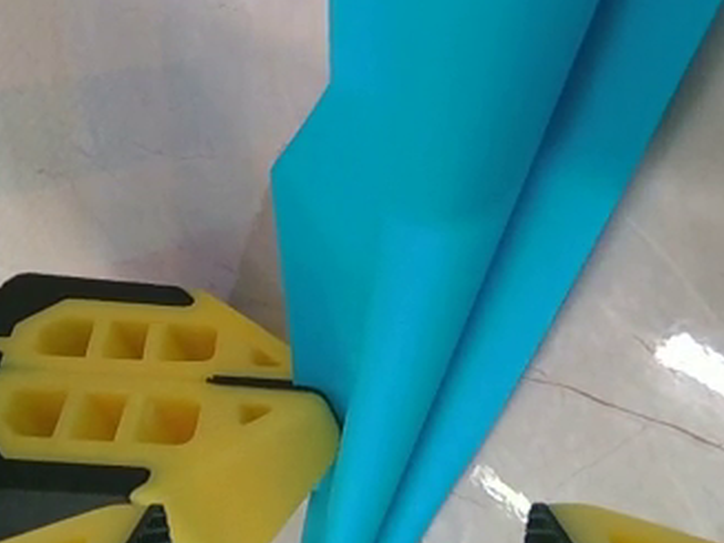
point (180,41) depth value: 19 centimetres
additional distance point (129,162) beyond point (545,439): 10 centimetres
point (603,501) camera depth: 13 centimetres
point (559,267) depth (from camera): 11 centimetres
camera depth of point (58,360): 16 centimetres
